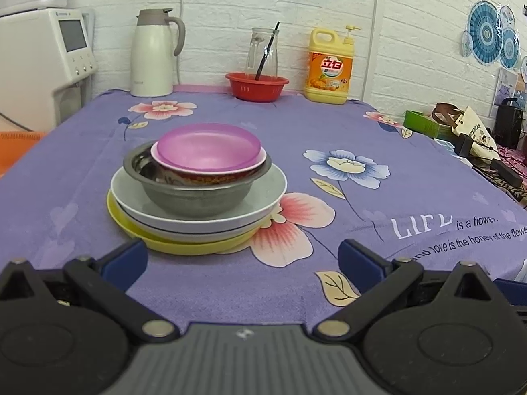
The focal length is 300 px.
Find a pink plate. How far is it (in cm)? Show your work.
Position in the image: (208, 147)
Edges: (151, 149), (264, 149)
Span in pixels = 264 - 151 = 113 px
Physical span ~ 10.5 cm
Depth = focal length * physical span / span in pixels = 300 * 10.5 / 113 = 27.9 cm
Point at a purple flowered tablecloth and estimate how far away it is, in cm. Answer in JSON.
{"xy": [419, 191], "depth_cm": 39.7}
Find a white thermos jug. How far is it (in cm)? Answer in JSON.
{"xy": [154, 55], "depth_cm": 74.2}
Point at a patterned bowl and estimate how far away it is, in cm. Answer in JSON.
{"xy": [206, 176], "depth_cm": 23.8}
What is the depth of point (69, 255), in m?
0.225
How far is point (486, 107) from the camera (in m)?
1.120
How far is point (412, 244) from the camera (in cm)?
28.1
